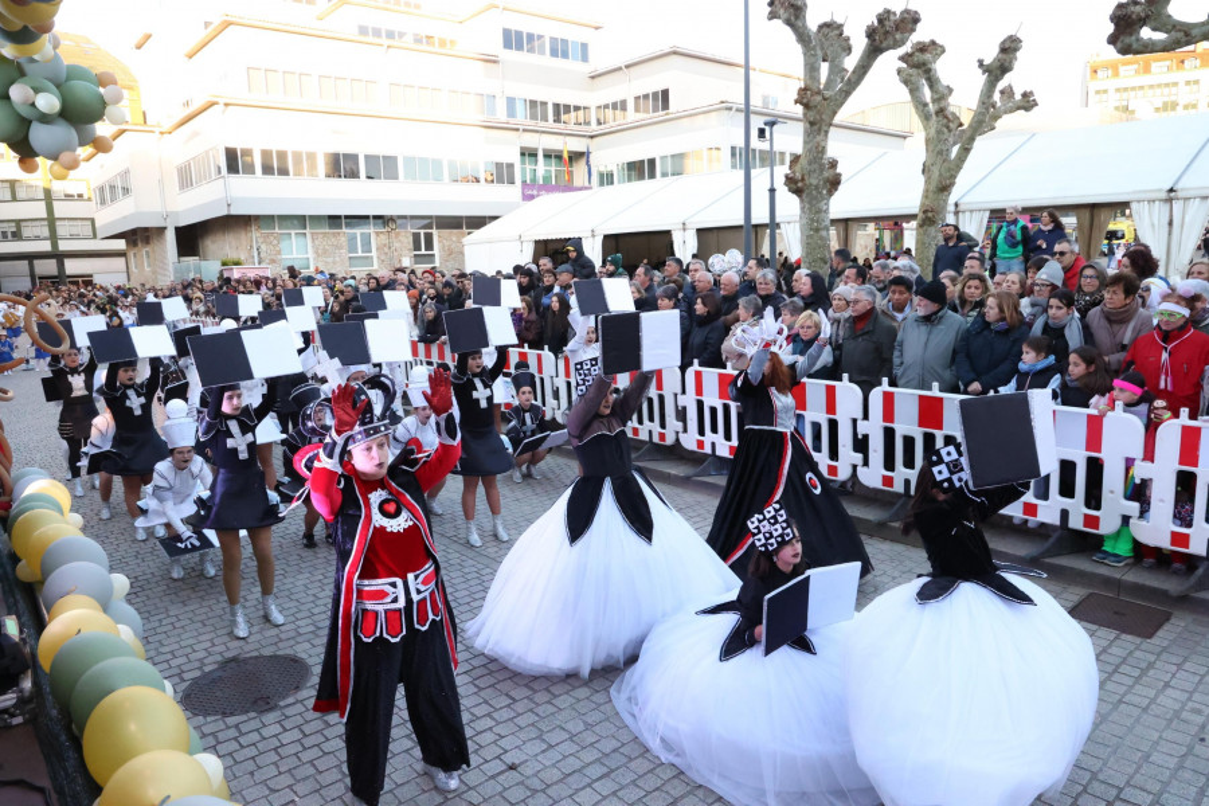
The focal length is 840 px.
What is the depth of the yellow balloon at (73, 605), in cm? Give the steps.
Edges: (47, 617), (102, 607)
Real size ≈ 22.3 cm
Size in the image = √((102 - 47)² + (617 - 607)²) = 56 px
Distance from the camera = focal length · real size / size in the image = 840 · 22.3 / 56 = 334.5 cm
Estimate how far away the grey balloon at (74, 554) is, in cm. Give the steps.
Edges: (41, 564), (107, 554)
Real size ≈ 29.0 cm
Size in the image = √((107 - 41)² + (564 - 554)²) = 67 px
Distance from the camera = focal length · real size / size in the image = 840 · 29.0 / 67 = 363.6 cm
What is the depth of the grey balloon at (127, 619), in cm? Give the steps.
Edges: (107, 604), (144, 637)
Real size ≈ 23.0 cm
Size in the image = √((144 - 107)² + (637 - 604)²) = 50 px
Distance from the camera = focal length · real size / size in the image = 840 · 23.0 / 50 = 386.4 cm
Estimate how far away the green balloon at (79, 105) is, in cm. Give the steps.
Edges: (61, 102), (105, 102)
Real size ≈ 17.4 cm
Size in the image = 105 - 61 = 44 px
Distance from the camera = focal length · real size / size in the image = 840 · 17.4 / 44 = 332.2 cm
